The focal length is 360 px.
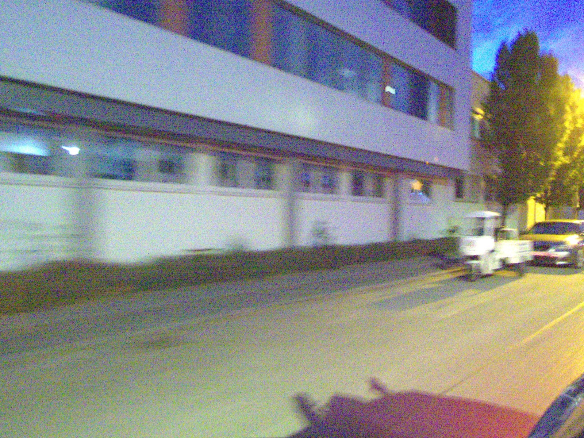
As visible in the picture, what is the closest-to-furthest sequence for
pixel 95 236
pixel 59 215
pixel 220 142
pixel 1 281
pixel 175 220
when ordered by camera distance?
pixel 1 281, pixel 59 215, pixel 95 236, pixel 175 220, pixel 220 142

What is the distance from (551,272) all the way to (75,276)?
11.5m

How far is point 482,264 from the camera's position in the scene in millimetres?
9022

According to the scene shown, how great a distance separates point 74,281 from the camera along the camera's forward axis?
5.73 metres

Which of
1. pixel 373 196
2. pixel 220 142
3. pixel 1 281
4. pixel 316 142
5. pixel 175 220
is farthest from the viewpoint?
pixel 373 196

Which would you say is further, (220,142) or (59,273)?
(220,142)

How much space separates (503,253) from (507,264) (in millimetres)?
703

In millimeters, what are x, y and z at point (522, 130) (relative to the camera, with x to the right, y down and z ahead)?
(10984, -4061, 17635)

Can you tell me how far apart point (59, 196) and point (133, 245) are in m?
1.78

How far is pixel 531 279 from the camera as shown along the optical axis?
902 cm

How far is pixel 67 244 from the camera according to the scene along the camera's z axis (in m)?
7.25

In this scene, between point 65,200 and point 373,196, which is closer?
point 65,200

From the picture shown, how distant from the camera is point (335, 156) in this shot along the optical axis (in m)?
11.4

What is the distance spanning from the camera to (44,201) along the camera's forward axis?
22.7 ft

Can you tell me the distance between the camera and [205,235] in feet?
30.5

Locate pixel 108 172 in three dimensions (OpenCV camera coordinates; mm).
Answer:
(-3992, -983, 7769)

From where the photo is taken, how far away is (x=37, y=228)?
6864 millimetres

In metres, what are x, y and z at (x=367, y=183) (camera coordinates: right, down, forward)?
(2.85, -1.29, 13.88)

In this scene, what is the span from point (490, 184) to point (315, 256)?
17.2 meters

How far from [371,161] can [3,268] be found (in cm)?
1046

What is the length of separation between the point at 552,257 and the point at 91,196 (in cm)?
1264

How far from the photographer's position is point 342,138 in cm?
1130

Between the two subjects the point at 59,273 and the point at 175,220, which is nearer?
the point at 59,273
